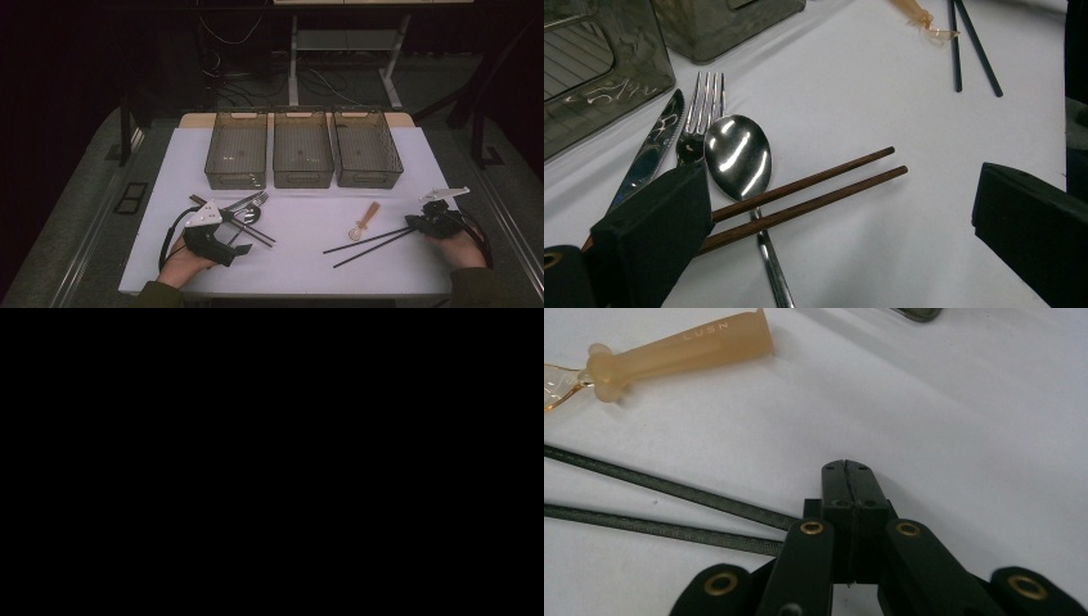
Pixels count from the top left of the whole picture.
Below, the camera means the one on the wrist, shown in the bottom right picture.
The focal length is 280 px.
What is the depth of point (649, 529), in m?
0.105
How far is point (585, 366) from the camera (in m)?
0.128
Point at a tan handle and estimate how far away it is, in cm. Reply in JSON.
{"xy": [684, 349], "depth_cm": 11.8}
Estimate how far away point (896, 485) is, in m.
0.112
